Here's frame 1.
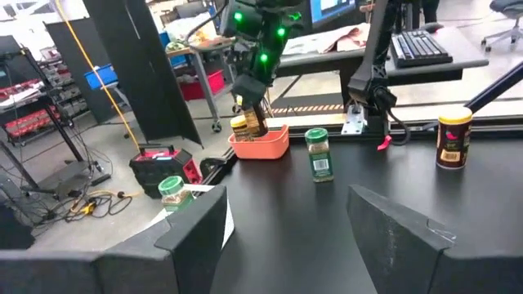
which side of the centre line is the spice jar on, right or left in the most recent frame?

right

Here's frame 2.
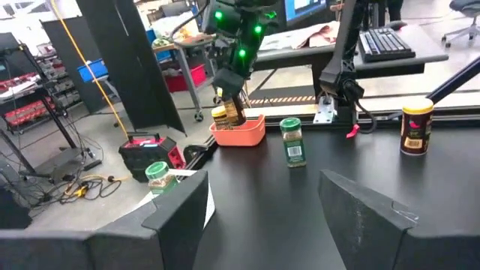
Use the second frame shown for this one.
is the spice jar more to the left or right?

right

